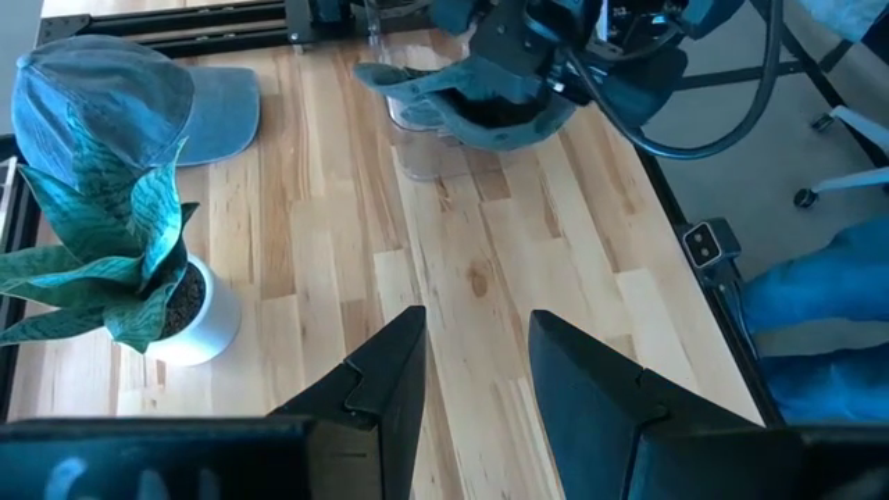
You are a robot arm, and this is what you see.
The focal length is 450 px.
Which of the hat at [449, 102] or the potted plant sits with a smaller gap to the image's upper border?
=> The hat.
In an unmirrored copy of the camera image, which side of the potted plant would the hat appear on: right or left?
=> Right.
Which appears later when sweeping across the photo from left to right, the hat or the potted plant?
=> The hat.
A caption banner slides in from one edge of the photo. From which edge, top or bottom, must it come to cover the potted plant before the hat?
=> Bottom.
